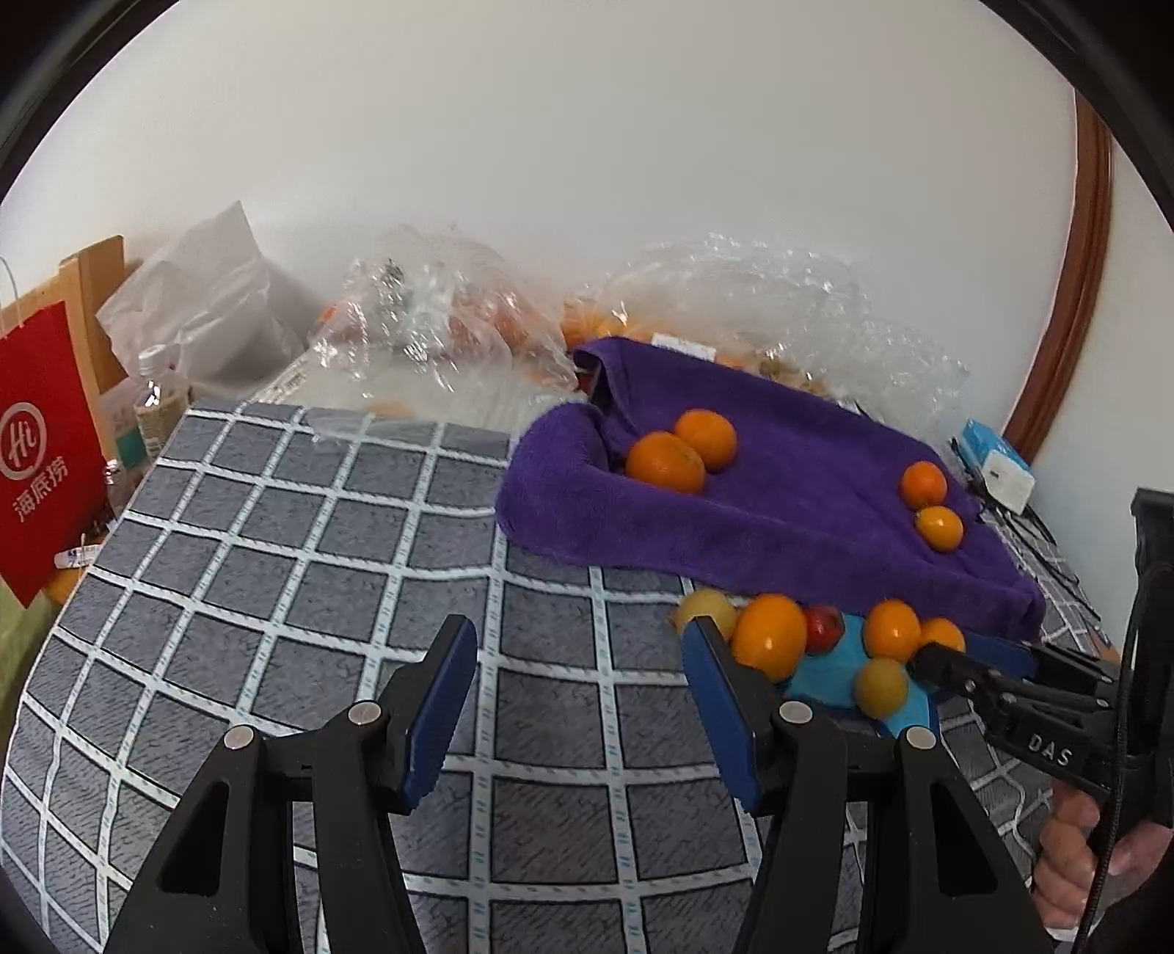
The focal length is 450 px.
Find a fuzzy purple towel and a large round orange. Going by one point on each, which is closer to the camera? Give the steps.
Fuzzy purple towel: at (743, 534), depth ≈ 18.4 cm
Large round orange: at (662, 459), depth ≈ 21.4 cm
Depths: 18.4 < 21.4
Closer: fuzzy purple towel
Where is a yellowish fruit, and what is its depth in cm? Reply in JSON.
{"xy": [711, 604], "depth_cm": 16.6}
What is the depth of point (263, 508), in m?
0.175
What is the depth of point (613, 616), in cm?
17.7
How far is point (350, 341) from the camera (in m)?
0.247
